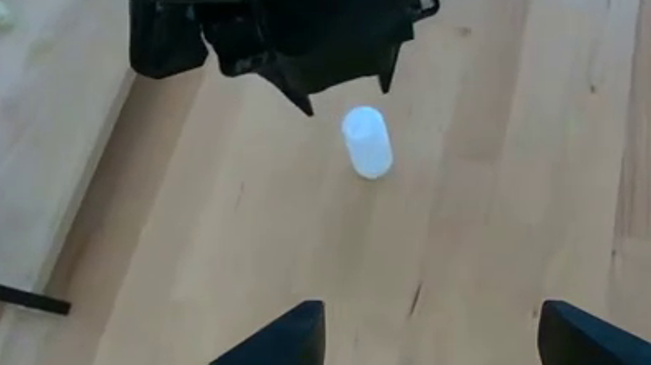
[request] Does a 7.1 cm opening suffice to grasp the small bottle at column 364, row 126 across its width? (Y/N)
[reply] Y
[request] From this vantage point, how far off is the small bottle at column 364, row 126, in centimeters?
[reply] About 39 cm
